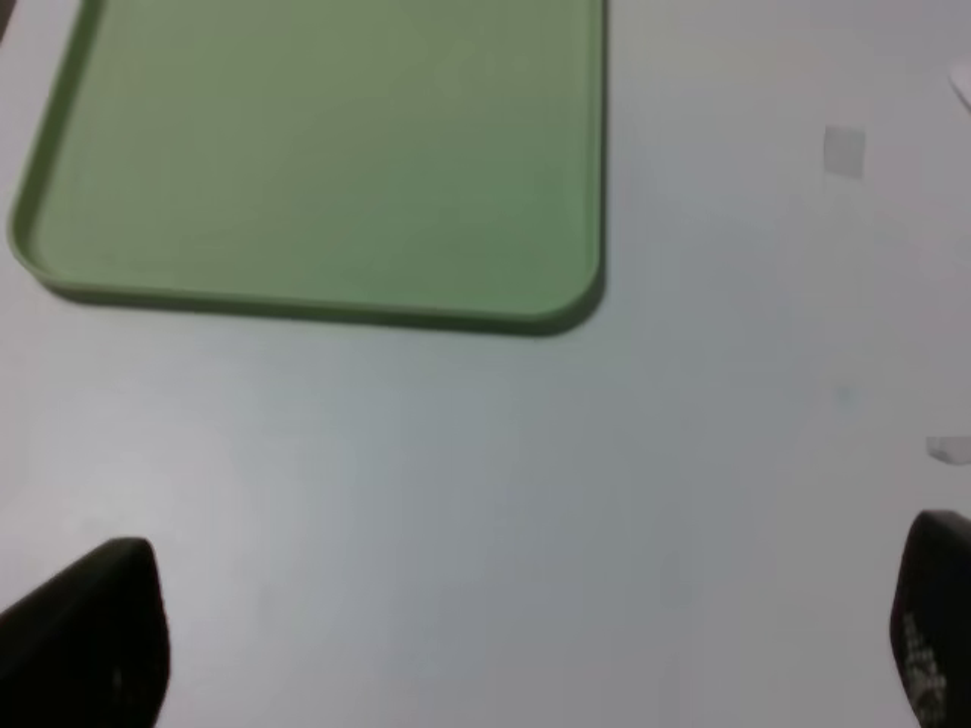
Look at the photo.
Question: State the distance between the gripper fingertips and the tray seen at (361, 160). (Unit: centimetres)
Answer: 32.9 centimeters

